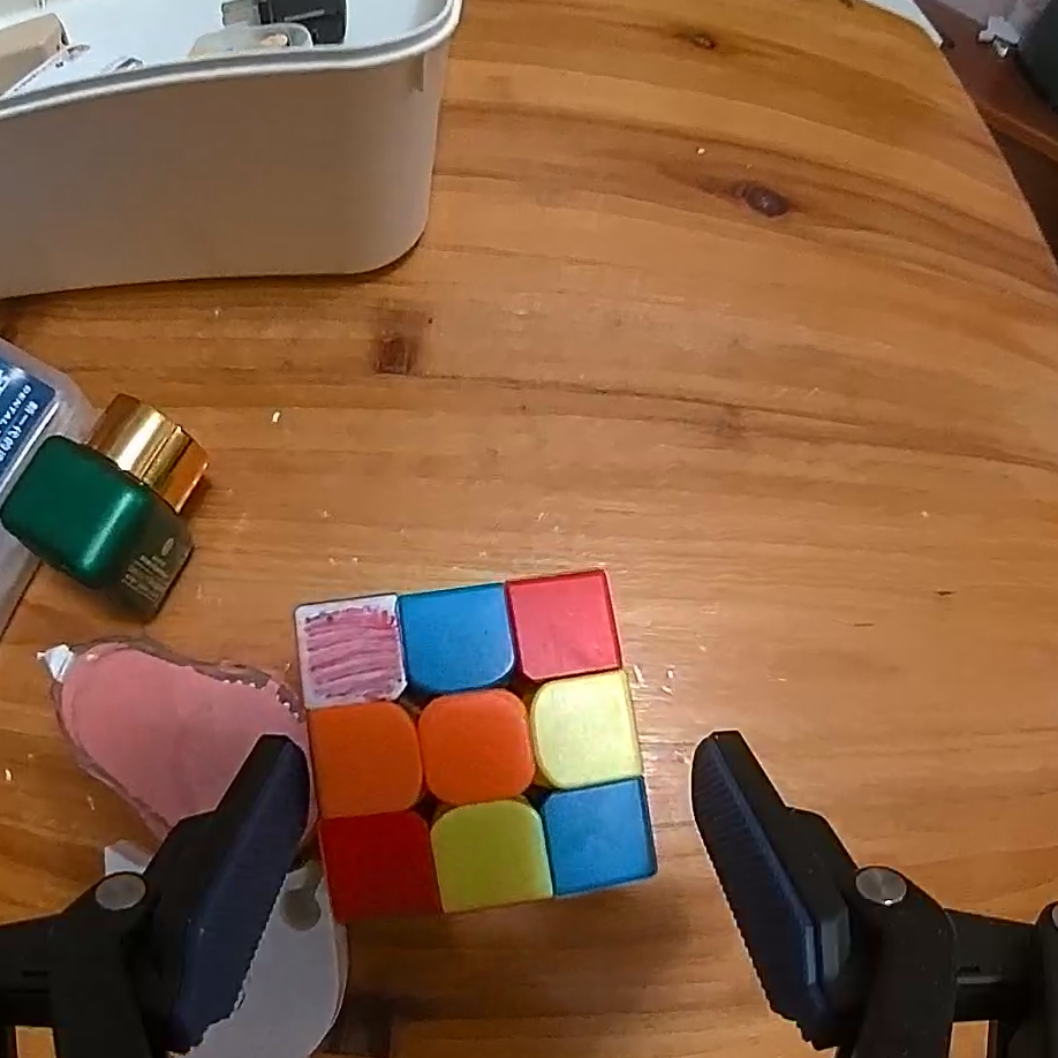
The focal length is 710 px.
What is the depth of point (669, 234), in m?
0.206
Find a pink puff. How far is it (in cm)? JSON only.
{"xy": [153, 727], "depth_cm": 13.7}
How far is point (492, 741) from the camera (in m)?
0.109
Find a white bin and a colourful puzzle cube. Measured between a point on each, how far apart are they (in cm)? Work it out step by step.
White bin: pixel (90, 163), depth: about 12.8 cm
Colourful puzzle cube: pixel (476, 745), depth: about 10.8 cm
Difference in the image plane: about 15.4 cm
Depth difference = 12.8 - 10.8 = 2.0 cm
Total distance = sqrt(difference in the image plane^2 + depth difference^2) = sqrt(15.4^2 + 2.0^2) = 15.5 cm
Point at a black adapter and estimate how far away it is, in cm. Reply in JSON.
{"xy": [300, 1], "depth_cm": 20.1}
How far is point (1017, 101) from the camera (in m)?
0.747
